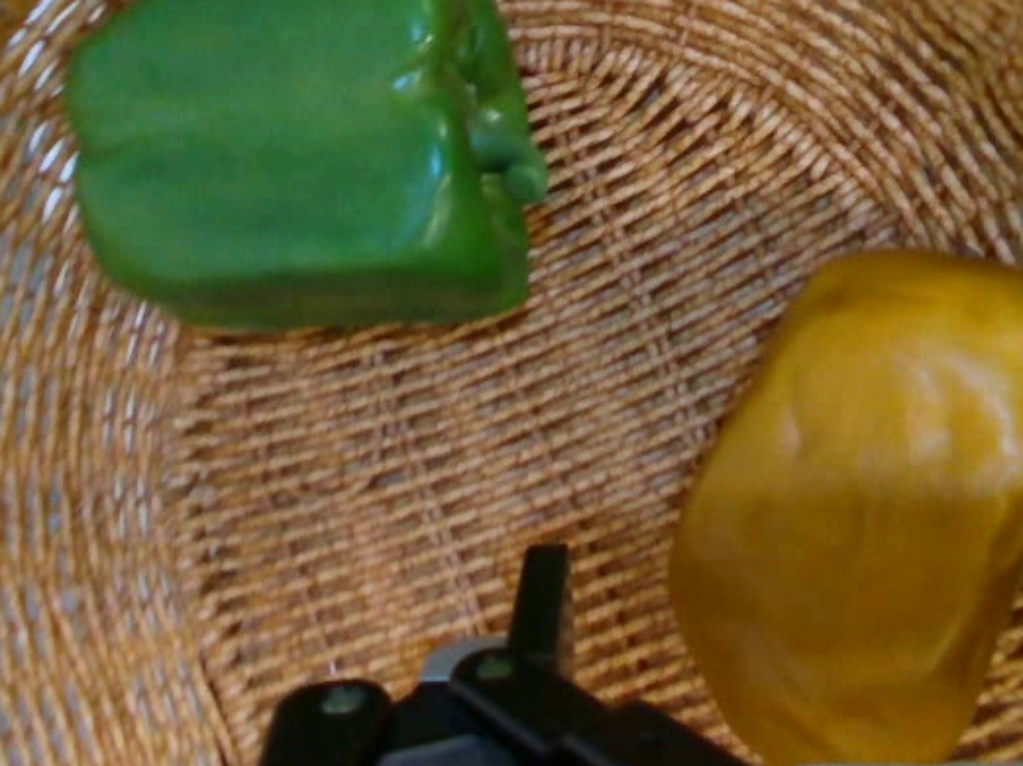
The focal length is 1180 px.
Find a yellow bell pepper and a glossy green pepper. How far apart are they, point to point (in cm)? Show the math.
Yellow bell pepper: at (880, 488), depth ≈ 18.5 cm
Glossy green pepper: at (291, 126), depth ≈ 19.8 cm
Gap in the image plane ≈ 11.2 cm
Depth gap = 19.8 - 18.5 = 1.3 cm
Straight-line distance = sqrt(gap in the image plane^2 + depth gap^2) = sqrt(11.2^2 + 1.3^2) = 11.3 cm
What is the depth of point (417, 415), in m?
0.257
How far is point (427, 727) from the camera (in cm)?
12.5
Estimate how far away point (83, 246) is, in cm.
25.5
